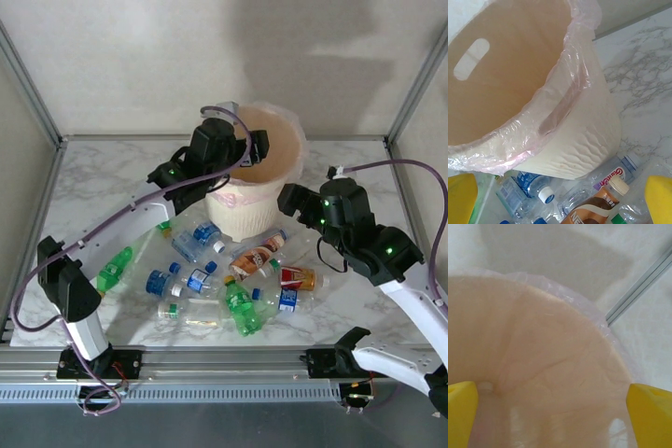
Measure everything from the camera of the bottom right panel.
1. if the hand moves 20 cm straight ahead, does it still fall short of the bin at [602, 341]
No.
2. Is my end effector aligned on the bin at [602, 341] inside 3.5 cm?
No.
